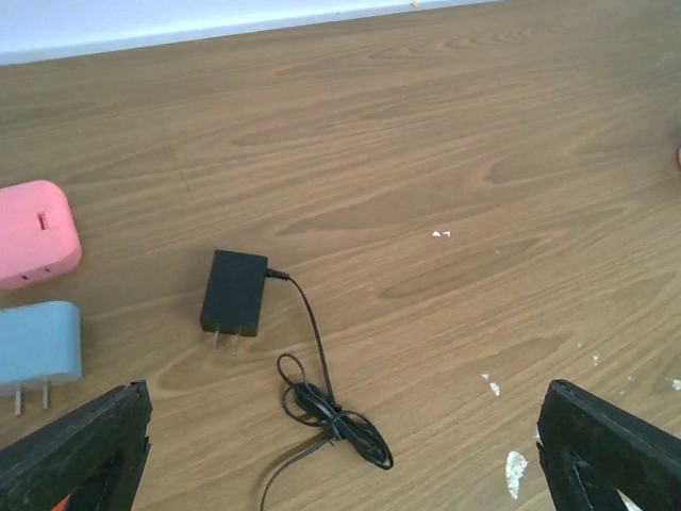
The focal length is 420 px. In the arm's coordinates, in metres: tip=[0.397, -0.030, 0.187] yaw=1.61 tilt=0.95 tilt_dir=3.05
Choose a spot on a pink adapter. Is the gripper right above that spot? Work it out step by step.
Pink adapter: at (37, 235)
Spot straight below the gripper: (288, 454)
Offset right in the picture ≈ -0.165 m
Offset up in the picture ≈ 0.123 m
Picture right, in the arm's axes = (cos(yaw), sin(yaw)) = (cos(1.61), sin(1.61)) = (-0.039, 0.999)
Picture up, in the arm's axes = (-sin(yaw), cos(yaw)) = (-0.999, -0.039)
Move = offset right × picture right + offset up × picture up = -0.165 × (-0.039, 0.999) + 0.123 × (-0.999, -0.039) = (-0.116, -0.170) m
New position = tip + move = (0.397, -0.030) + (-0.116, -0.170) = (0.281, -0.200) m
Length of the move = √((-0.116)² + (-0.170)²) = 0.206 m
Lined up (within 0.02 m)? 0.206 ≥ 0.02, so no
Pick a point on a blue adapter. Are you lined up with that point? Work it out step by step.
Blue adapter: at (37, 345)
Spot straight below the gripper: (288, 454)
Offset right in the picture ≈ -0.139 m
Offset up in the picture ≈ 0.050 m
Picture right, in the arm's axes = (cos(yaw), sin(yaw)) = (cos(1.61), sin(1.61)) = (-0.039, 0.999)
Picture up, in the arm's axes = (-sin(yaw), cos(yaw)) = (-0.999, -0.039)
Move = offset right × picture right + offset up × picture up = -0.139 × (-0.039, 0.999) + 0.050 × (-0.999, -0.039) = (-0.045, -0.141) m
New position = tip + move = (0.397, -0.030) + (-0.045, -0.141) = (0.352, -0.171) m
Length of the move = √((-0.045)² + (-0.141)²) = 0.148 m
Lined up (within 0.02 m)? 0.148 ≥ 0.02, so no
